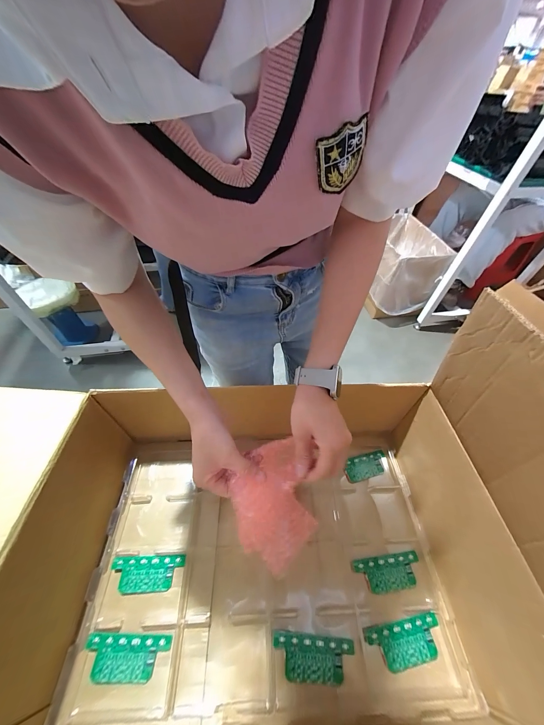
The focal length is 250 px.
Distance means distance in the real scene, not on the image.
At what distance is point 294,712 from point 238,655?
0.353 feet

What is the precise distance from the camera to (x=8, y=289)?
0.956m

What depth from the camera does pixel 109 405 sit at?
539 millimetres

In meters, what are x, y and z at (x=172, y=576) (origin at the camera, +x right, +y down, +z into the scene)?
(-0.193, 0.412, 0.491)

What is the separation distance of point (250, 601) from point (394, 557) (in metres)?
0.295

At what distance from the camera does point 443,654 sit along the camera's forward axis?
43.6cm

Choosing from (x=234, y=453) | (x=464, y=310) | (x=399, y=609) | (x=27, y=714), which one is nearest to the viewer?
(x=234, y=453)

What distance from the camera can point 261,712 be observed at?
0.388m

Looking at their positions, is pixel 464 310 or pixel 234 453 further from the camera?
pixel 464 310

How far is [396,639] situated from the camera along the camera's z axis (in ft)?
1.422

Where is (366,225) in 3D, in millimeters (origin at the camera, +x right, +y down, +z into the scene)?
(110, -159, 296)

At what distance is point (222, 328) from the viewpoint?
1.516ft

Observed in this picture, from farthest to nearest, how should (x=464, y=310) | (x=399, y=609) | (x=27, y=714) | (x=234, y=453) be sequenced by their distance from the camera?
(x=464, y=310)
(x=399, y=609)
(x=27, y=714)
(x=234, y=453)

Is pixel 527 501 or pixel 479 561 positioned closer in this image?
pixel 527 501

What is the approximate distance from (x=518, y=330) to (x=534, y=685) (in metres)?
0.455

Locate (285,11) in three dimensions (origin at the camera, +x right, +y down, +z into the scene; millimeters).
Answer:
(6, -149, 108)

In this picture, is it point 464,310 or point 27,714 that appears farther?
point 464,310

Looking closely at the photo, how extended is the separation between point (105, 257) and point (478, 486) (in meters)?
0.611

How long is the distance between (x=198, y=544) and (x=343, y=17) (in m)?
0.698

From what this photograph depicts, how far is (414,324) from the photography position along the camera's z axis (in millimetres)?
1600

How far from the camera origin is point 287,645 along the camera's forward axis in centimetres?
43.0

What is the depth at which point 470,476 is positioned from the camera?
427 mm

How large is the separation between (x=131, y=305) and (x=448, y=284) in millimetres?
1603
